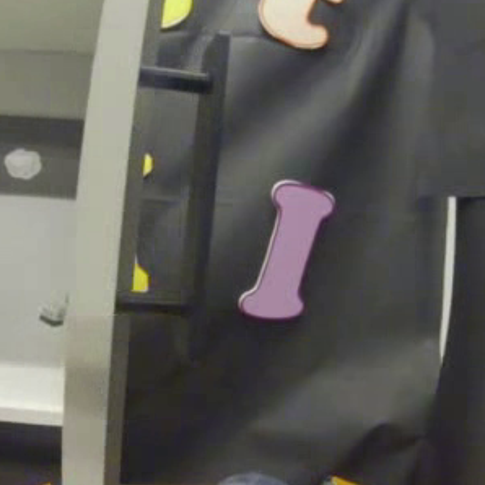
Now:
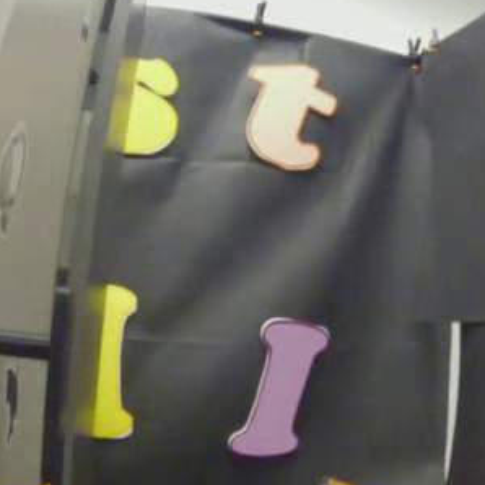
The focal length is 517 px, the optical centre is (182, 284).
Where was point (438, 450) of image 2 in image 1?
[436, 323]
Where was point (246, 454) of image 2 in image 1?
[256, 316]
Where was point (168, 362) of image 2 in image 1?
[182, 219]
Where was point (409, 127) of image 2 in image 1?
[412, 20]
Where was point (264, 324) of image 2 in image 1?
[274, 186]
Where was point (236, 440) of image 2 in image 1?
[247, 300]
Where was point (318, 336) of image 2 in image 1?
[324, 201]
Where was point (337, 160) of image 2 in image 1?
[344, 42]
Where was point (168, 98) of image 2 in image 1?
out of view
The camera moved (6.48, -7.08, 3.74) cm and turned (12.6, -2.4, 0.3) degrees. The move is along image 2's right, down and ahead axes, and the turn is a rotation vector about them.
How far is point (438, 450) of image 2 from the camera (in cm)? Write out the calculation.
Match in image 1: (436, 323)
Lens distortion: too large to triangulate
Depth by eye ≈ 90.8 cm
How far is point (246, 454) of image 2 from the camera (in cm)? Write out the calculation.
Match in image 1: (256, 316)
Lens distortion: too large to triangulate
Depth by eye ≈ 90.1 cm
